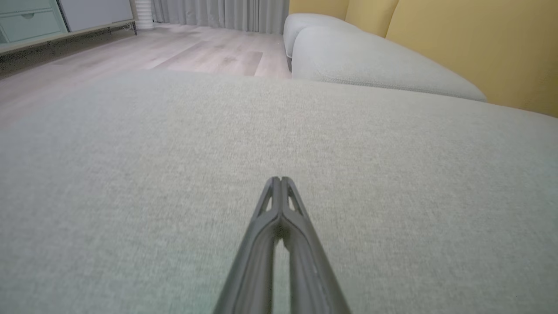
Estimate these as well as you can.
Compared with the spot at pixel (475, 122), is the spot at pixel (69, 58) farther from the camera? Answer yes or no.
yes
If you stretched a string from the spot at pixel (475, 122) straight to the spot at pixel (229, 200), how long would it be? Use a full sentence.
The straight-line distance between the spot at pixel (475, 122) and the spot at pixel (229, 200) is 360 mm.
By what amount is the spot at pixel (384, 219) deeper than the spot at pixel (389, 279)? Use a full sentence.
From the camera, the spot at pixel (384, 219) is more distant than the spot at pixel (389, 279) by 29 mm.
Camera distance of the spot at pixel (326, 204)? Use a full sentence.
Relative to the camera, the spot at pixel (326, 204) sits at a depth of 167 mm.
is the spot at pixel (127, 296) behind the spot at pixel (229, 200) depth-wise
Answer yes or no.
no
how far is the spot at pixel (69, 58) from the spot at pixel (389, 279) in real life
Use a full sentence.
Measured in 3D, the distance from the spot at pixel (389, 279) to the spot at pixel (69, 58) is 2359 mm.
